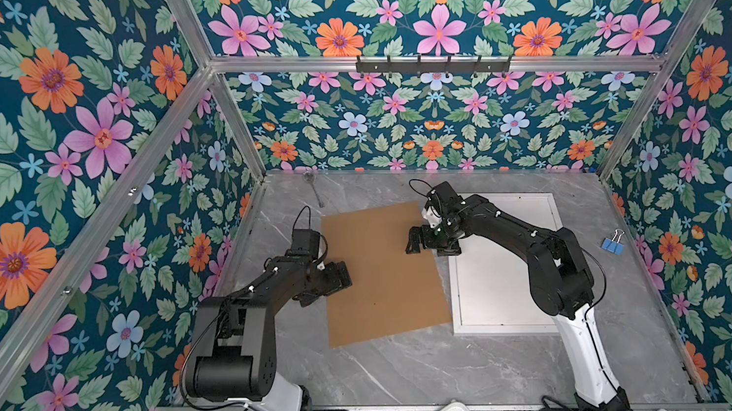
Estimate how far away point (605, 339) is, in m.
0.88
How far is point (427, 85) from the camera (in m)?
1.01
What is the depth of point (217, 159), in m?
1.03
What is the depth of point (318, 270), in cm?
80.9
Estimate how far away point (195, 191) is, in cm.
93.3
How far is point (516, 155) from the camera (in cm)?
121.4
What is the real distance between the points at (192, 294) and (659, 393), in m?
1.13
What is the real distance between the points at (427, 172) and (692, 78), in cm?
75.4
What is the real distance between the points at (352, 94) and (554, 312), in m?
0.78
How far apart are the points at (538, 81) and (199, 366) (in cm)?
99.0
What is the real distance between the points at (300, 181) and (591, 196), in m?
0.95
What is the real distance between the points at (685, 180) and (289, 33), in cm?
105.3
